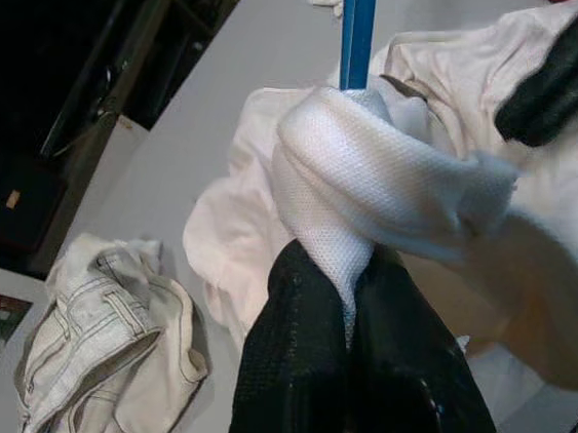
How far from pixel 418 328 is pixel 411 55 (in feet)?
1.074

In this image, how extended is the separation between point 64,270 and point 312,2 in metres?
0.429

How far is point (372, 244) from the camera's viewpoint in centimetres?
6.9

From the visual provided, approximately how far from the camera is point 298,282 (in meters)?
0.065

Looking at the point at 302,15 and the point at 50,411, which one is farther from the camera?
the point at 302,15

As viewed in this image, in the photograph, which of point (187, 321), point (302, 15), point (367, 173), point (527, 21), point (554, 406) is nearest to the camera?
point (367, 173)

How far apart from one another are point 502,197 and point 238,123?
48.8 centimetres

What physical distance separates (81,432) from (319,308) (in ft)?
1.314

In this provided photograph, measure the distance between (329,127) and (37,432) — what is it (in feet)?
1.396

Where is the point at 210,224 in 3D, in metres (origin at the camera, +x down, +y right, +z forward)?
(0.008, -0.068, 0.365)

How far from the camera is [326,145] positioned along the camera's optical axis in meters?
0.063

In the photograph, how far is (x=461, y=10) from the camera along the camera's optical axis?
361mm

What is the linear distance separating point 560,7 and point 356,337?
0.333 m

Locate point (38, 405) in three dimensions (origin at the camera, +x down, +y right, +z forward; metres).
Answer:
(0.170, -0.224, 0.371)

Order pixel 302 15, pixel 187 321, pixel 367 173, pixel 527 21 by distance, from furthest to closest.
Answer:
pixel 302 15, pixel 187 321, pixel 527 21, pixel 367 173

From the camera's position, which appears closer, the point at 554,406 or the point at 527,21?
the point at 554,406

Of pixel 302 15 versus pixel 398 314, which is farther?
pixel 302 15

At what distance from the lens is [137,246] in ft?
1.726

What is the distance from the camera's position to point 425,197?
0.061m

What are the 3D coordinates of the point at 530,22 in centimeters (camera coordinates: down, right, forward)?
(-14.1, 17.5, 29.9)

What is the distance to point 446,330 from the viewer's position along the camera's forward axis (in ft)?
0.207

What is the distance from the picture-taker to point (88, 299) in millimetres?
372

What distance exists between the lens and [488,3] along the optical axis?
0.345m
